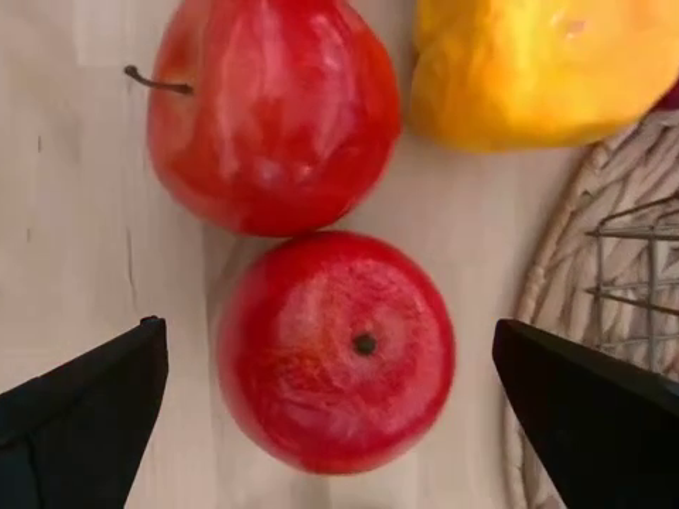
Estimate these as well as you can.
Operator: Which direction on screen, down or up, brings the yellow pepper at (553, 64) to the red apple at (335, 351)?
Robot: down
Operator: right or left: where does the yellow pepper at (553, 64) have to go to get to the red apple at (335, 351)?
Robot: left
